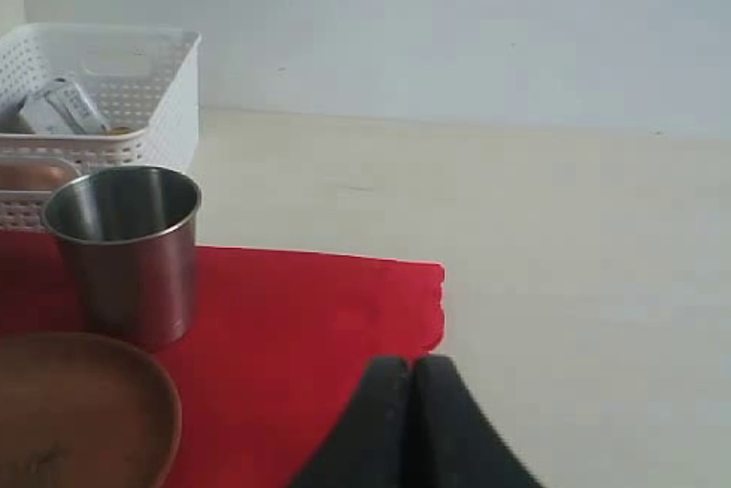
The object referred to as the cup is roughly 9.2 cm long.
Relative to the camera, the round brown plate sits at a depth of 34.3 cm.
The distance separating the white lattice basket at (137,70) and the cup at (121,223) is roughly 25.3 cm.
The estimated depth of the white lattice basket at (137,70) from the camera is 62.3 cm.
The estimated depth of the cup from the camera is 41.3 cm.
